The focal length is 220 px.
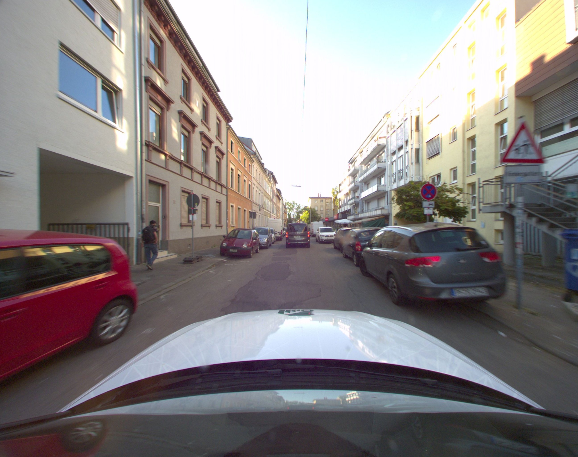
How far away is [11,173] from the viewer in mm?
4634

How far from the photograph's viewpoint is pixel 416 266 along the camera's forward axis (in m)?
3.75

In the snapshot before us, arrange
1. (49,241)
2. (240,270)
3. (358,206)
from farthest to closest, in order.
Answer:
(358,206)
(240,270)
(49,241)

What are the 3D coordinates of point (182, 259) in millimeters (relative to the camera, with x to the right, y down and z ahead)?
(-5091, 1461, 9965)

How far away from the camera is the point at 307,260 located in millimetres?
10285

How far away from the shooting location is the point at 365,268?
7005 mm

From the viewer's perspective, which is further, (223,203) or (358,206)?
(358,206)

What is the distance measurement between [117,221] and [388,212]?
80.0 feet

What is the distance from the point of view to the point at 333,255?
12005 mm

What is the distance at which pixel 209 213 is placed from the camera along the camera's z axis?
49.3ft

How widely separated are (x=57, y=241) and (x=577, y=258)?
26.1 feet

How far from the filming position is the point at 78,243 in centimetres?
266

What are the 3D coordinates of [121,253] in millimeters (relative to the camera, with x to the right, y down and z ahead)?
(-2522, 380, 3172)

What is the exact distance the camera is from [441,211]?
11.9m

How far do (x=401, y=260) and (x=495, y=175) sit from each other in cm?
1214

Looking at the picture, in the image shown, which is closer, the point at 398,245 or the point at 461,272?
the point at 461,272

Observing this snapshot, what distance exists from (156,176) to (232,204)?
36.1 ft

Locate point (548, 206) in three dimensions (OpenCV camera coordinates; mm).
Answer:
(8443, -662, 7134)

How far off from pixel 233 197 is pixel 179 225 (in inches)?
398

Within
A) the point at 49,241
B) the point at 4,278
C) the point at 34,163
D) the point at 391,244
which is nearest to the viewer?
the point at 4,278

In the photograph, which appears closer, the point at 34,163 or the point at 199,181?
the point at 34,163

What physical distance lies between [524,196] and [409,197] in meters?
5.19

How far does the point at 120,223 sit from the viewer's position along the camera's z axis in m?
8.17
